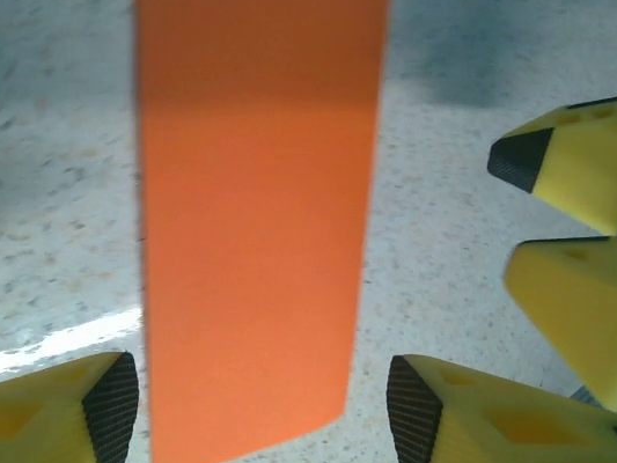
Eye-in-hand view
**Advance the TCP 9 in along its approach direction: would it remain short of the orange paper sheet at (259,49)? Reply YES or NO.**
NO

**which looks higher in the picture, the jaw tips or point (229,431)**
the jaw tips

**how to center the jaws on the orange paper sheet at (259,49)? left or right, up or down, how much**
0.1 in to the left, then 2.0 in up

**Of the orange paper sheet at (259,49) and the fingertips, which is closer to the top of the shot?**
the orange paper sheet at (259,49)

